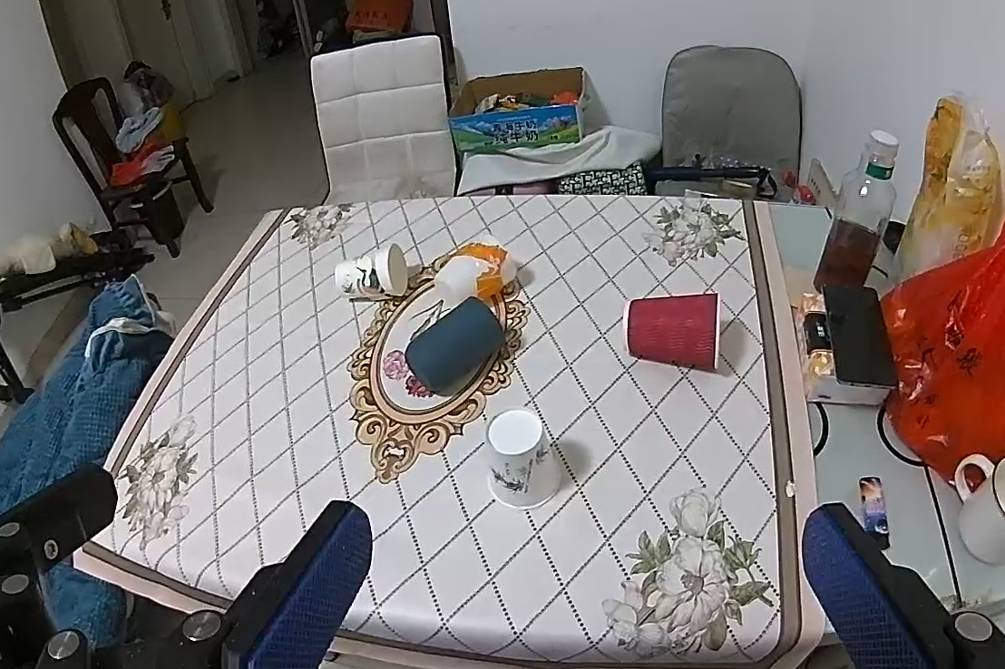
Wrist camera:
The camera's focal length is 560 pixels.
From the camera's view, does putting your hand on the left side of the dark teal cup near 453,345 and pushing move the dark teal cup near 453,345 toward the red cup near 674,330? Yes.
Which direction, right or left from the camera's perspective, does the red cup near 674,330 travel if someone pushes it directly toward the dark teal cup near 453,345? Left.
